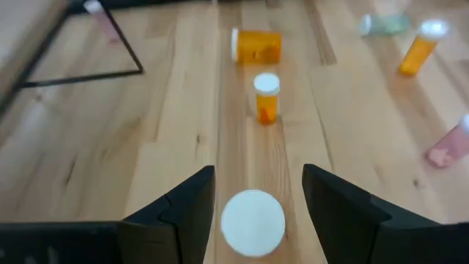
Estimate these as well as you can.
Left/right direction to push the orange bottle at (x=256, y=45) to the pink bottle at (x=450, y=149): right.
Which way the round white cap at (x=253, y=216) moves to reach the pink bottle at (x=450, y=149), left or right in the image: right.
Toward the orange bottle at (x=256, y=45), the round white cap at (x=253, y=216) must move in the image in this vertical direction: up.
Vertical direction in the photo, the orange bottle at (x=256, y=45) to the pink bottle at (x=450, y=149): down.
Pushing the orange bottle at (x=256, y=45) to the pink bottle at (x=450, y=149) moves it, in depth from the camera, closer
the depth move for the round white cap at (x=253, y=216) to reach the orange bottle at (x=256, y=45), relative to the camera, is farther
